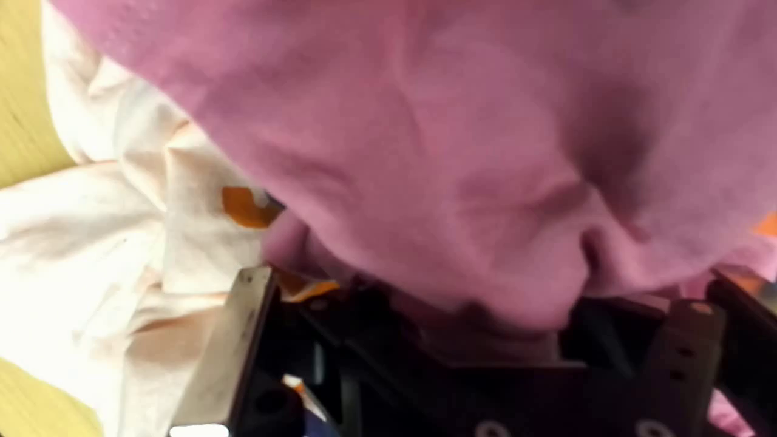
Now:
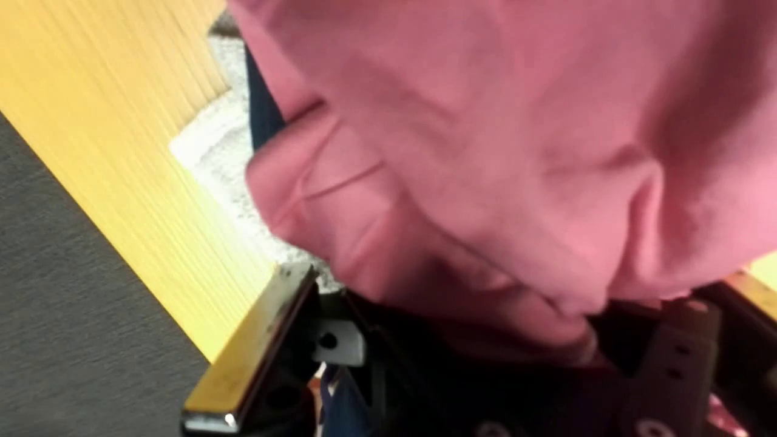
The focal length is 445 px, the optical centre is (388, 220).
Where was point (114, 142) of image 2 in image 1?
out of view
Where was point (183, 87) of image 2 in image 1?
out of view
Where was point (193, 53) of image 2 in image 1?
out of view
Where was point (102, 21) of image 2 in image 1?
out of view
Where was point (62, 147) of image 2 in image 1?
out of view
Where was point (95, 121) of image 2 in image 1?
out of view
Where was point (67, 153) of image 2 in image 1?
out of view
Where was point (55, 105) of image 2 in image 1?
out of view
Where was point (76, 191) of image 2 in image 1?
out of view
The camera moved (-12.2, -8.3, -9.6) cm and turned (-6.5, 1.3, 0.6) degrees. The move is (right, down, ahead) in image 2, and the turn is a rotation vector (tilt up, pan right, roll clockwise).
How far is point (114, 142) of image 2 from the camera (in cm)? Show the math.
In image 1: out of view, so can't triangulate
Depth by eye: about 22.9 cm
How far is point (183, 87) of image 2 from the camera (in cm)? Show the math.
In image 1: out of view, so can't triangulate
Depth by eye: about 21.6 cm
